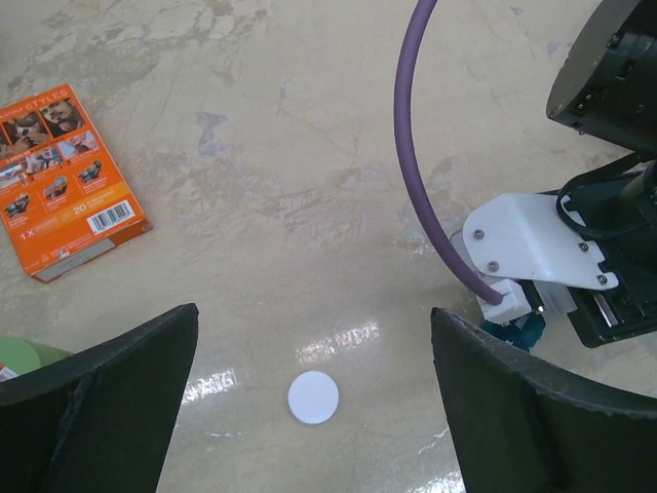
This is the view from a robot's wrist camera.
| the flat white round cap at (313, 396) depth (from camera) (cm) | 30.4 |
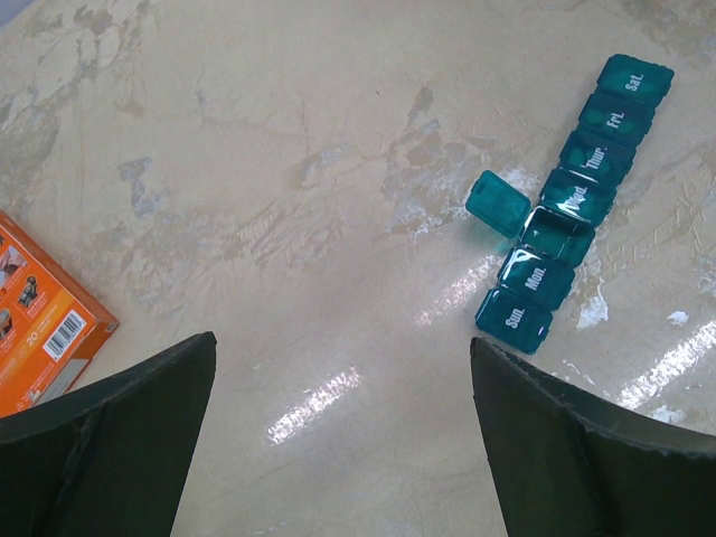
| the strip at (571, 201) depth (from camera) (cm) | 26.3 |
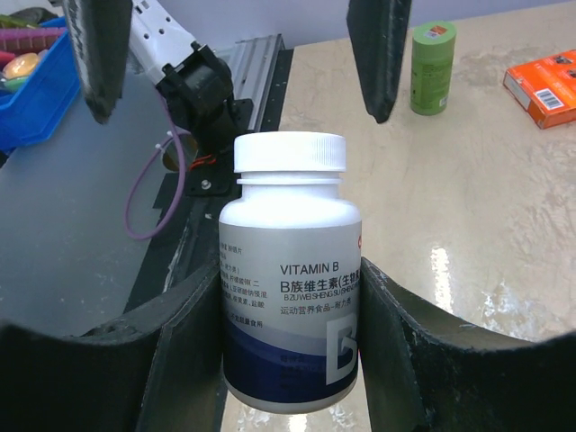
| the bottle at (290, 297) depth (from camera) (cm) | 10.4 |
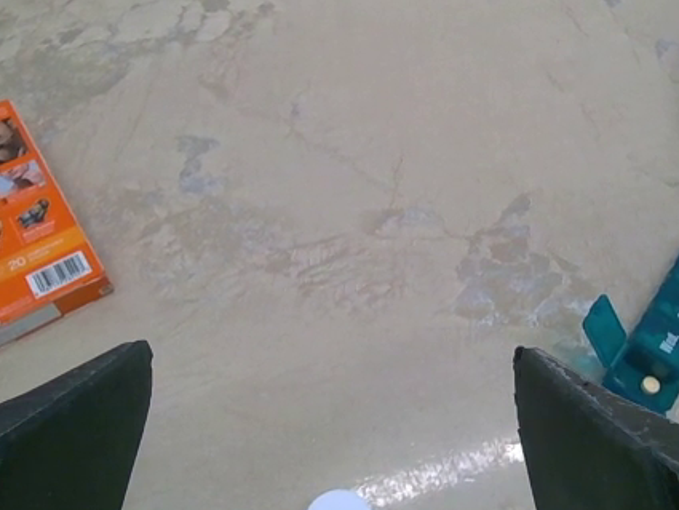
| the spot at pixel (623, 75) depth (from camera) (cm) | 53.0 |
